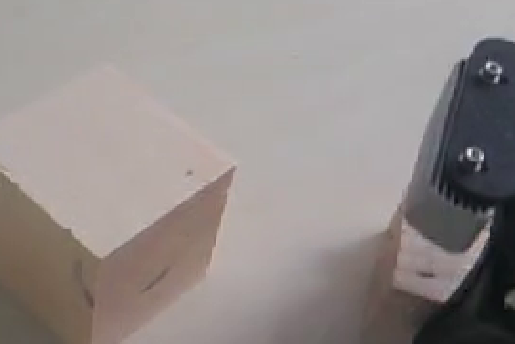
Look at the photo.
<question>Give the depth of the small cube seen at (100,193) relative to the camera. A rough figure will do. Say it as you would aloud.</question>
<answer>thirty-seven centimetres</answer>
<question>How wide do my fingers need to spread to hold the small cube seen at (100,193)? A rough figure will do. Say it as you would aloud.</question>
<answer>eleven centimetres</answer>
